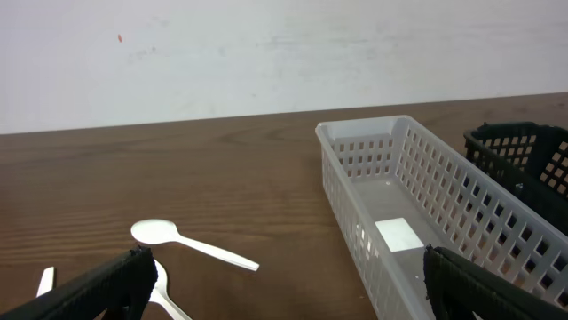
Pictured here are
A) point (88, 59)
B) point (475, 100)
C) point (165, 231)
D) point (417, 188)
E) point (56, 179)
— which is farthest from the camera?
point (475, 100)

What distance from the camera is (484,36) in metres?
0.583

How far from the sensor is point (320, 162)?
450 millimetres

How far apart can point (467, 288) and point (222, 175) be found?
14.96 inches

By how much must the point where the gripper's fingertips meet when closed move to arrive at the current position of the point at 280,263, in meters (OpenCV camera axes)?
(-0.005, 0.070, 0.195)

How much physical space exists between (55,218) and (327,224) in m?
0.336

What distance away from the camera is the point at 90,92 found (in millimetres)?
541

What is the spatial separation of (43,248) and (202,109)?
351 mm

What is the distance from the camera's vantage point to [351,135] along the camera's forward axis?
0.362m

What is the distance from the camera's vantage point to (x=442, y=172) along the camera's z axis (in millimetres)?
320

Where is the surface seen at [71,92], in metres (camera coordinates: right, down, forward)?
(-0.404, -0.129, 0.536)

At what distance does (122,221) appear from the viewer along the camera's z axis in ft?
1.142

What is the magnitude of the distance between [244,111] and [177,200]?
27.5 centimetres

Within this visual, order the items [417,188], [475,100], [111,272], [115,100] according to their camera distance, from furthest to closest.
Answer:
[475,100] → [115,100] → [417,188] → [111,272]

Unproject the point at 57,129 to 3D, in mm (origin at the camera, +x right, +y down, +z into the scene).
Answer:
(-459, -63, 571)

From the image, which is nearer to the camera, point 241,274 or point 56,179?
point 241,274

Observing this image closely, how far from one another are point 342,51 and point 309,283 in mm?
445

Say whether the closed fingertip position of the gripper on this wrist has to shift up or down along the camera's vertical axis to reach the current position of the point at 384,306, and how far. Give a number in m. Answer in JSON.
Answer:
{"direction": "down", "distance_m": 0.074}

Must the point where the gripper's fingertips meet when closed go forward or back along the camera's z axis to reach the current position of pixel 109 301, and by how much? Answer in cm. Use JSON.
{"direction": "back", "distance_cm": 2.1}

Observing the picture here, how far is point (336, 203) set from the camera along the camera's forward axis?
0.318 m

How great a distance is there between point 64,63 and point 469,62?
0.794m

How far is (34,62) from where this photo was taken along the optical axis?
0.503 m

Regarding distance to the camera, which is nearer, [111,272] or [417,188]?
[111,272]

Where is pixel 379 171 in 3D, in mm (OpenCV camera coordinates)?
(129, 15, 400)

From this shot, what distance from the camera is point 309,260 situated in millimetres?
293

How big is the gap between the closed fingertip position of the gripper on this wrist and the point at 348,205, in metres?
0.177
